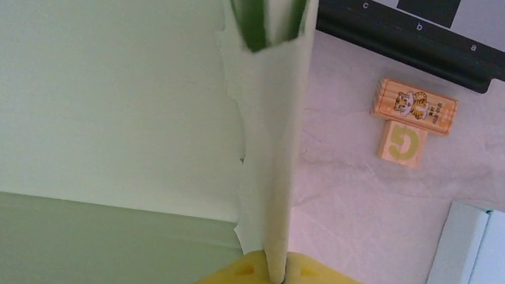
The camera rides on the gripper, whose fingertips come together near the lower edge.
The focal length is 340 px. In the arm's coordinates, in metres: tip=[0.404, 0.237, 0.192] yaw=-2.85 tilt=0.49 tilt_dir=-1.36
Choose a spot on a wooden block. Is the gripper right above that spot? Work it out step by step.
Wooden block: pixel (403, 144)
Spot straight below the gripper: (265, 197)
Error right in the picture ≈ 0.104 m
Error up in the picture ≈ 0.042 m
Picture right, in the arm's axes = (cos(yaw), sin(yaw)) = (cos(-2.85), sin(-2.85)) = (-0.958, -0.287)
Picture up, in the arm's axes = (-sin(yaw), cos(yaw)) = (0.287, -0.958)
Move = error right × picture right + error up × picture up = 0.104 × (-0.958, -0.287) + 0.042 × (0.287, -0.958) = (-0.088, -0.070) m
Goal = tip + move = (0.404, 0.237) + (-0.088, -0.070) = (0.316, 0.167) m
Length of the move = √((-0.088)² + (-0.070)²) = 0.112 m
Lined up (within 0.02 m)? 0.112 ≥ 0.02, so no
